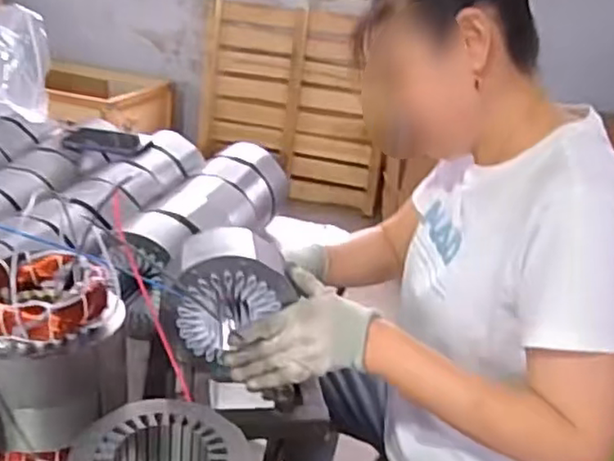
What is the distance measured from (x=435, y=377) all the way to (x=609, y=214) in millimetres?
236

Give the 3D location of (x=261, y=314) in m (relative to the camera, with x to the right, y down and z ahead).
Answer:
(-0.051, 0.093, 0.700)

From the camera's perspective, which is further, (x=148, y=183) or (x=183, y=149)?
(x=183, y=149)

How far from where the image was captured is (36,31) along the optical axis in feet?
3.486

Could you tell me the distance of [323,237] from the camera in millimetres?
1204

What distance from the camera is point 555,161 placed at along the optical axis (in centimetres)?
69.1

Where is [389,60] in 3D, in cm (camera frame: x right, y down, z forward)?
(9.6, -19.9, 76.3)

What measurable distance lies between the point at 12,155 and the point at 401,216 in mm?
689

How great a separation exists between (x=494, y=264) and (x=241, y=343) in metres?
0.297

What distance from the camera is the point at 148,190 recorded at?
102.2cm

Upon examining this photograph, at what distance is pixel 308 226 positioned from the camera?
1.226 m

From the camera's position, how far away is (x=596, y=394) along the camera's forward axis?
0.644 m

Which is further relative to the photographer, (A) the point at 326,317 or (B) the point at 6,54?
(B) the point at 6,54

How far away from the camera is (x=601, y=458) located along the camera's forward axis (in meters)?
0.637

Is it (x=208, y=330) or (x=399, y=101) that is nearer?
(x=208, y=330)

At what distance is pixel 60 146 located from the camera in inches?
43.31

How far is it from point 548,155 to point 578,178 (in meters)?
0.077

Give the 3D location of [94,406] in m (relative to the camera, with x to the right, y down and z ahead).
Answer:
(-0.205, 0.170, 0.600)

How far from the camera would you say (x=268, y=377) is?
0.698 m

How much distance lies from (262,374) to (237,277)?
113mm

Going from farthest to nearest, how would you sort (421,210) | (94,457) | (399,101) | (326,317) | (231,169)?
(231,169) → (421,210) → (399,101) → (326,317) → (94,457)

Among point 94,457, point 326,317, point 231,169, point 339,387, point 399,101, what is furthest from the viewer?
point 339,387
